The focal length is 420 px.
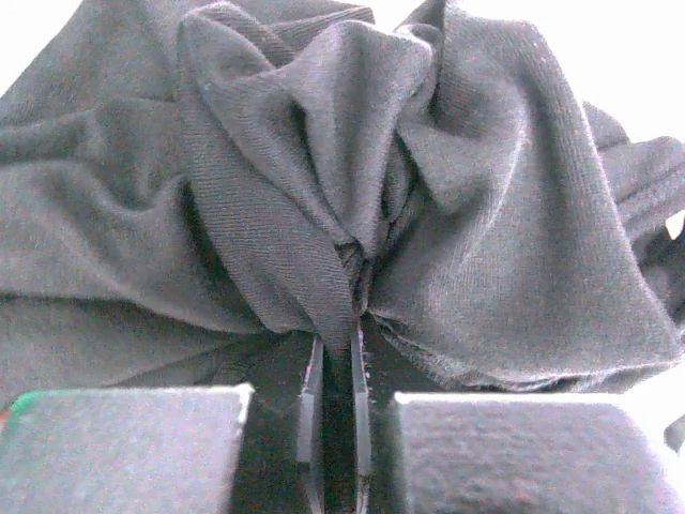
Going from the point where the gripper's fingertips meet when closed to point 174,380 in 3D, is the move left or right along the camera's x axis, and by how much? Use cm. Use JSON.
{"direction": "left", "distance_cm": 5.0}

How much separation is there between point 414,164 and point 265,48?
0.162 feet

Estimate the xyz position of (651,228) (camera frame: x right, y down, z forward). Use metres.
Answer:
(0.098, -0.011, 0.133)

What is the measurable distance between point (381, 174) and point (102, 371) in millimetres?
98

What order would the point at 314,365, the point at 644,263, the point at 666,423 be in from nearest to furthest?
the point at 314,365
the point at 644,263
the point at 666,423

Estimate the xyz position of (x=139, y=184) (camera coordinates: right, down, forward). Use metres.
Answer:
(-0.058, -0.022, 0.119)

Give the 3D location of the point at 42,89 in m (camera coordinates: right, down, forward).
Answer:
(-0.086, -0.049, 0.118)

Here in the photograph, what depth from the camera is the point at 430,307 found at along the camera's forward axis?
0.102 metres

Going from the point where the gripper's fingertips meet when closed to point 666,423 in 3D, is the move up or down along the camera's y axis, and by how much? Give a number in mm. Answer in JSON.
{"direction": "down", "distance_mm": 54}

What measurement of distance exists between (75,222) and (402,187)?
0.288 feet

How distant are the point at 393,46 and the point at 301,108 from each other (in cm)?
2.6

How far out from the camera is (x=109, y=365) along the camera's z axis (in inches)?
4.80

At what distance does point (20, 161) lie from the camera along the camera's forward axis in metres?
0.117

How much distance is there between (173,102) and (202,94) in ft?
0.074

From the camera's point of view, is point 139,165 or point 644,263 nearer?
point 139,165

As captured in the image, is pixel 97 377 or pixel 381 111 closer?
pixel 381 111

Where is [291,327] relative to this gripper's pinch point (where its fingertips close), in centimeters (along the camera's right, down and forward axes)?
(-1.3, 0.0, -3.8)

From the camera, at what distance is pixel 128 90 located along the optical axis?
12.0 cm

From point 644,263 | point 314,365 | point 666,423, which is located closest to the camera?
point 314,365

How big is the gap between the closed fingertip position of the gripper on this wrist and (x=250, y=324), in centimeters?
3.9

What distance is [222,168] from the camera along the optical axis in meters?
0.105

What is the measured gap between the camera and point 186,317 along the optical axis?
0.116 meters

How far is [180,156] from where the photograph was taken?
0.118 m

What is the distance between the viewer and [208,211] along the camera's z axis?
0.350 feet

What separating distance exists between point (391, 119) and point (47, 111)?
0.326 ft

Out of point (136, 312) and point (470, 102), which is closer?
point (470, 102)

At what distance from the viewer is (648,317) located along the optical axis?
100mm
